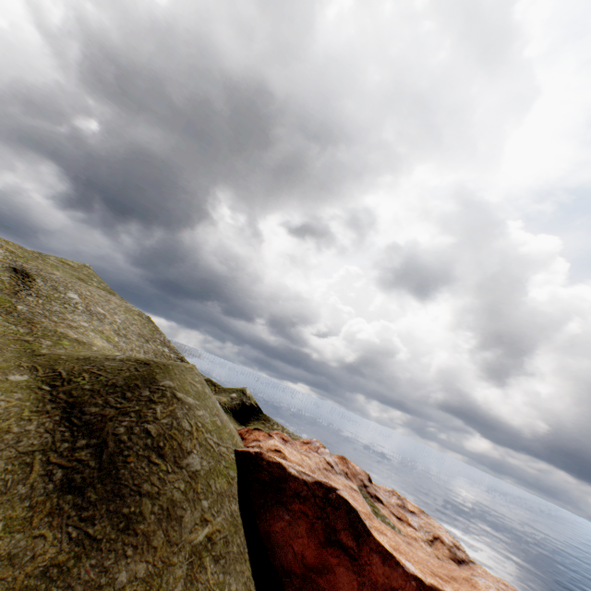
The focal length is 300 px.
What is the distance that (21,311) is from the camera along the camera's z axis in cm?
3375

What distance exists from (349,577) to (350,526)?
2.93 meters

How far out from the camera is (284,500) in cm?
2427

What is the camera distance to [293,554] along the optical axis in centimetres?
2203

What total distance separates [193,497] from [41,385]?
45.8 feet

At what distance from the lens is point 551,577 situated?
79562 mm

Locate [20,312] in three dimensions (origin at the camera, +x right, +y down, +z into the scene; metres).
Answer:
(-31.12, 1.93, 33.47)

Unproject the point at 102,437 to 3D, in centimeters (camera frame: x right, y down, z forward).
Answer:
(-1260, 923, 1925)

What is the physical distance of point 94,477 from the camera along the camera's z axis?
1717 centimetres

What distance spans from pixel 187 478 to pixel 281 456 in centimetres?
983

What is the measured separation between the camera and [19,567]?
12992mm

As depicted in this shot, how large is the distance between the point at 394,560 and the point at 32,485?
2418cm

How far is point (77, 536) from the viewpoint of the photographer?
14.8 meters

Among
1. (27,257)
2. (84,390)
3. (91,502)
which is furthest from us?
(27,257)

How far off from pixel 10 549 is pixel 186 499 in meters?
8.52

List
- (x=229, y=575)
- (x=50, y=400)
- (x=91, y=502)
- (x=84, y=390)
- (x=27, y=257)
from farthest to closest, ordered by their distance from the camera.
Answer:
1. (x=27, y=257)
2. (x=84, y=390)
3. (x=50, y=400)
4. (x=229, y=575)
5. (x=91, y=502)

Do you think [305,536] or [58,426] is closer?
[58,426]

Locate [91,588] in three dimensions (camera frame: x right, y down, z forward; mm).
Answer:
(-9324, 13426, 13531)

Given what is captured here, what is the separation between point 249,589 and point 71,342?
92.4 ft

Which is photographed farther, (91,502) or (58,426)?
(58,426)

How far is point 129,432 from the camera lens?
20.2 metres

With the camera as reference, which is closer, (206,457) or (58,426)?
(58,426)

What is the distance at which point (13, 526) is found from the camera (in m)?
14.0
